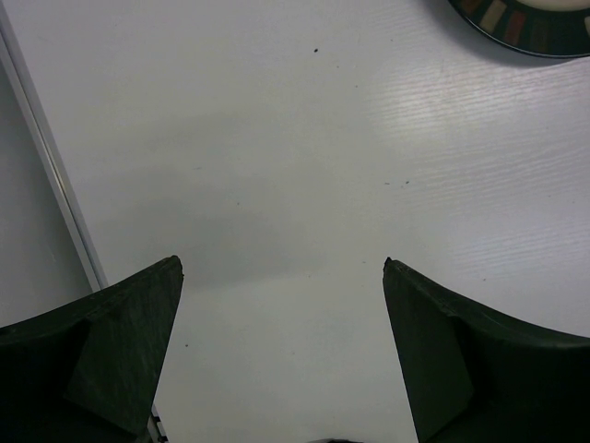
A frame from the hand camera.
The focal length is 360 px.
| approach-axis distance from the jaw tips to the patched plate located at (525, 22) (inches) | 8 |
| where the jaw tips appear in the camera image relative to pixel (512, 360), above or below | above |
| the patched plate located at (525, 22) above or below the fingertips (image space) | above |
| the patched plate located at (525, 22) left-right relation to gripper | right |
